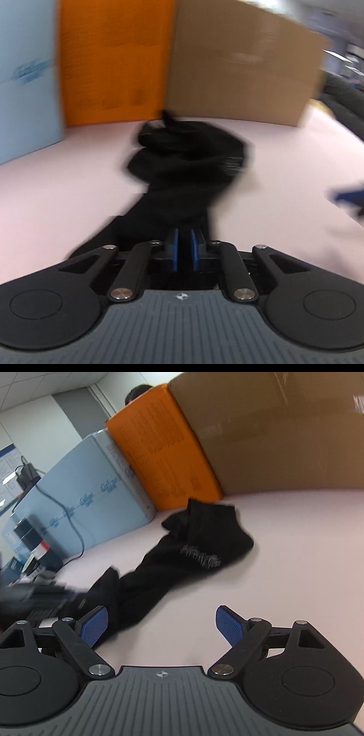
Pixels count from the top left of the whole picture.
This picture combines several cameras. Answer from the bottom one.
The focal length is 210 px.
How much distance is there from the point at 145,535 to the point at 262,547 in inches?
11.77

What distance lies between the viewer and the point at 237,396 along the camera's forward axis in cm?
28.5

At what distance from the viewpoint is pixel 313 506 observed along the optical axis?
0.979 ft

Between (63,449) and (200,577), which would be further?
(63,449)

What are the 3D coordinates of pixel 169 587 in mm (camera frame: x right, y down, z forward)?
(-18, 51, 314)

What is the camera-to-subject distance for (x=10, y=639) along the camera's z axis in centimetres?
5.8

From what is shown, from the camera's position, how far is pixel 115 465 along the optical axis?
1.541 feet

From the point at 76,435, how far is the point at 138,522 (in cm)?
328.8

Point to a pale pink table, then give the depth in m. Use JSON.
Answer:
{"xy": [293, 554], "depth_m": 0.255}

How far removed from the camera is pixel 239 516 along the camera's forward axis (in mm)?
380

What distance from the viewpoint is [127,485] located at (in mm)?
497

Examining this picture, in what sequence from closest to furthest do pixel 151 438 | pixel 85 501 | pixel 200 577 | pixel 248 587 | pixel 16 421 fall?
pixel 248 587 < pixel 200 577 < pixel 151 438 < pixel 85 501 < pixel 16 421

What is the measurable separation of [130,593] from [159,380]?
13.911ft

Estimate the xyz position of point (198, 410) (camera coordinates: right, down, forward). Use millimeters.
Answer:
(39, -283, 344)

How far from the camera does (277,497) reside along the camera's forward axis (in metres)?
0.368

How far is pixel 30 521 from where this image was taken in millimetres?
604

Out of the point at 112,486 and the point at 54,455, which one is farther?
the point at 54,455

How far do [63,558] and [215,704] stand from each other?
2.606 feet
